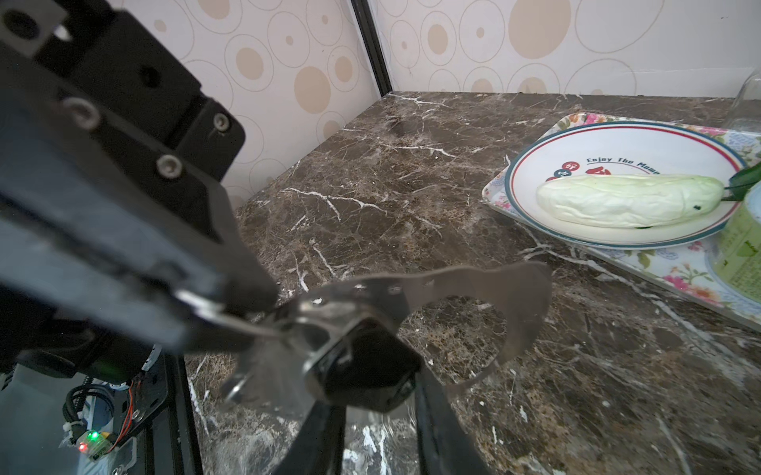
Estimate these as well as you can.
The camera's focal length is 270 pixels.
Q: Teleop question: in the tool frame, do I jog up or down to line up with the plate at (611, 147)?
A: up
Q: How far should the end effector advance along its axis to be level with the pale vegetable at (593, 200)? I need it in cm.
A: 17.7 cm
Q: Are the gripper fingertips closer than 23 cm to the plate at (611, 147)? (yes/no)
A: no
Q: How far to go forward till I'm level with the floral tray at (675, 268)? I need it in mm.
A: 133 mm
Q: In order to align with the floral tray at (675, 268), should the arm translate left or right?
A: right
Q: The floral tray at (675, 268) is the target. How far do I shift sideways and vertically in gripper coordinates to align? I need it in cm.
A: right: 25.4 cm and down: 3.8 cm
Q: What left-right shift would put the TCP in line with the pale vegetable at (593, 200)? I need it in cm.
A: right: 19.9 cm
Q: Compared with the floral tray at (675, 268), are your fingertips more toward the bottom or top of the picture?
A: bottom
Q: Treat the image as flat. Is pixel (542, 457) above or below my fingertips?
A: below
